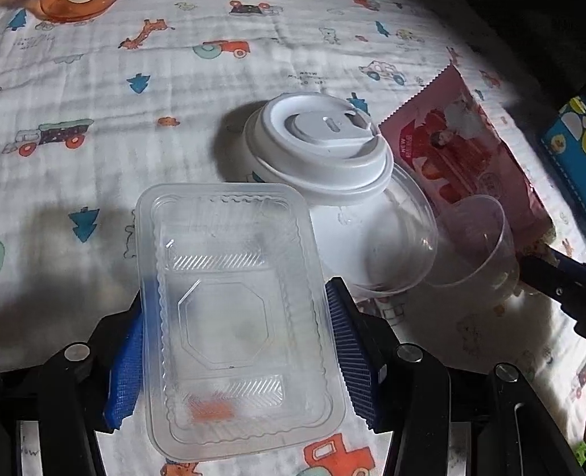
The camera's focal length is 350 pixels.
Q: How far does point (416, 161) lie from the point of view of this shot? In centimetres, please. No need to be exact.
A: I'd estimate 23 centimetres.
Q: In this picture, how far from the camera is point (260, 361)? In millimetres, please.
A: I'd estimate 118 millimetres.
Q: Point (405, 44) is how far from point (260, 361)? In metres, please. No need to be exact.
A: Roughly 0.38 metres in a straight line.
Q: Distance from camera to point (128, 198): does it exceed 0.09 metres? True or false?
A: True.
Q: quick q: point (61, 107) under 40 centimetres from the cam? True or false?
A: True.
